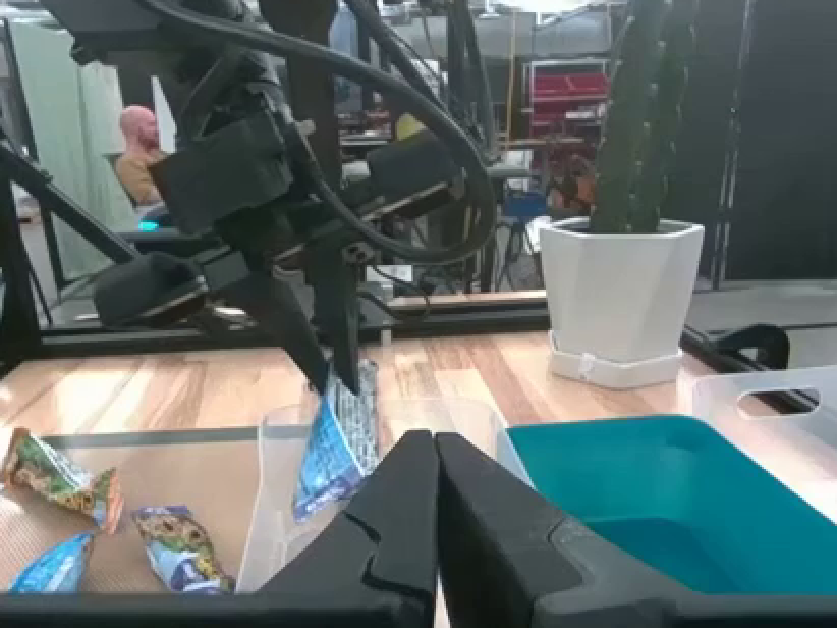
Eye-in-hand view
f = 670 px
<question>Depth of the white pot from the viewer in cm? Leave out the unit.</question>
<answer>58.8</answer>
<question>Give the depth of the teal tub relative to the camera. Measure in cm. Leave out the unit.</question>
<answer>40.6</answer>
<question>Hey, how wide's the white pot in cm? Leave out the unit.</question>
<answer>12.8</answer>
